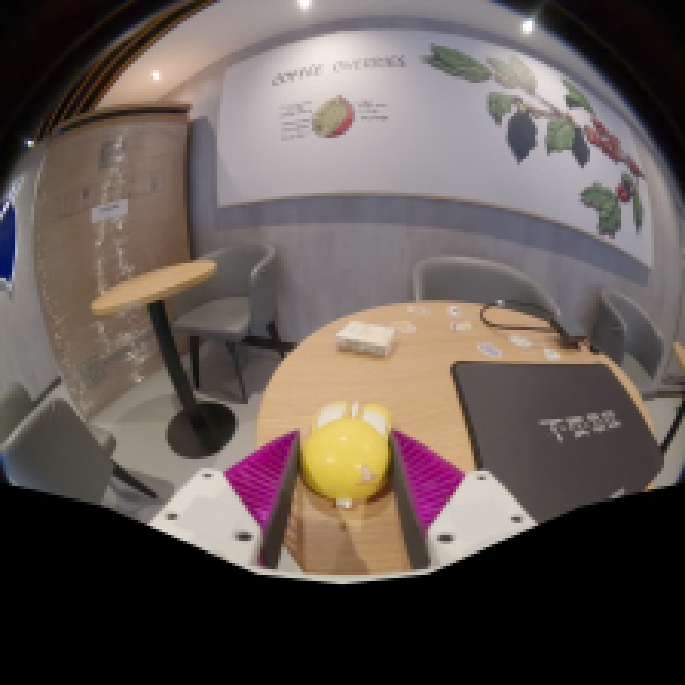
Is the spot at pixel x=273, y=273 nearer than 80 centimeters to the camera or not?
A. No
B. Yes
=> A.
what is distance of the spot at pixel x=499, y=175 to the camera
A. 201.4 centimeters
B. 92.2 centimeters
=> B.
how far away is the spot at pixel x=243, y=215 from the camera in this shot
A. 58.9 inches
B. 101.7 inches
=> A.
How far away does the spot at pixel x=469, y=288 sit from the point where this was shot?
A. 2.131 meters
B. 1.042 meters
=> B.
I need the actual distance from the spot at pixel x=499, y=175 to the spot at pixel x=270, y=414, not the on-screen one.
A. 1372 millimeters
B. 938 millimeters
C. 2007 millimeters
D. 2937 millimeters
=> A.
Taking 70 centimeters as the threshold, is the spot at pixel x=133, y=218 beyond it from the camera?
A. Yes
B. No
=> A.
